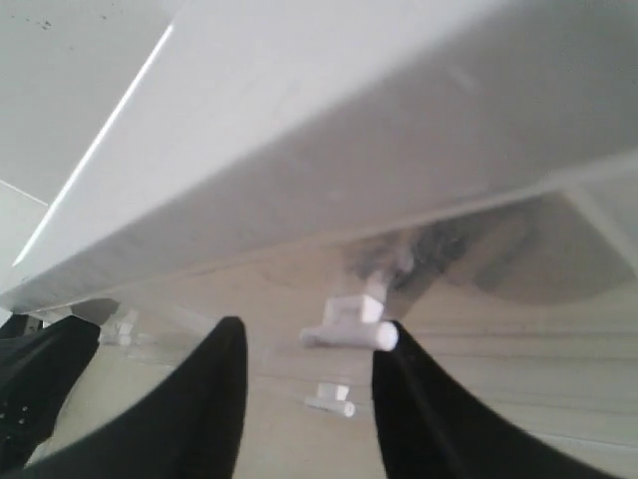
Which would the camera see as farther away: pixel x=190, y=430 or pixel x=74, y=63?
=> Of the two, pixel x=190, y=430 and pixel x=74, y=63, the farther is pixel x=74, y=63.
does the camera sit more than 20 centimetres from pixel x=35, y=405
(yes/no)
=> Yes.
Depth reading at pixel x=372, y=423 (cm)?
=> The depth at pixel x=372, y=423 is 33.1 centimetres.
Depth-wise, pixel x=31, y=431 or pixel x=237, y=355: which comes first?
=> In this photo, of pixel x=31, y=431 and pixel x=237, y=355, the one closer to the camera is pixel x=237, y=355.
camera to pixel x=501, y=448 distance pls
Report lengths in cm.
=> Pixel x=501, y=448 is at a depth of 6.7 centimetres.
